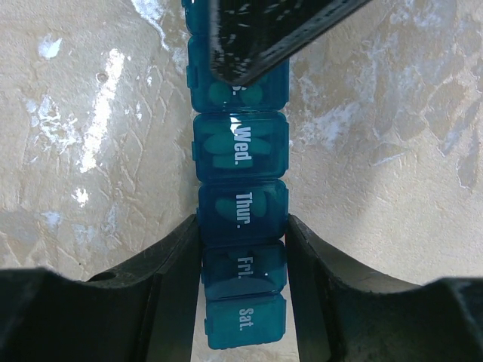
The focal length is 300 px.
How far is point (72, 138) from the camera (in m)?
0.133
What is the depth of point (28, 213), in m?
0.139
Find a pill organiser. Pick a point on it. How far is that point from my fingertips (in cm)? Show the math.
Where the fingertips would meet: at (244, 221), depth ~ 14.9 cm
Pill organiser: at (237, 322), depth ~ 14.1 cm
Forward = object depth - fingertip depth = 14.1 - 14.9 = -0.8 cm
Right of the fingertips ~ -0.3 cm
Down from the fingertips ~ 4.8 cm
Straight-line distance = sqrt(forward**2 + right**2 + down**2) = sqrt((-0.8)**2 + (-0.3)**2 + 4.8**2) = 4.9 cm
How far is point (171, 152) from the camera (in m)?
0.142
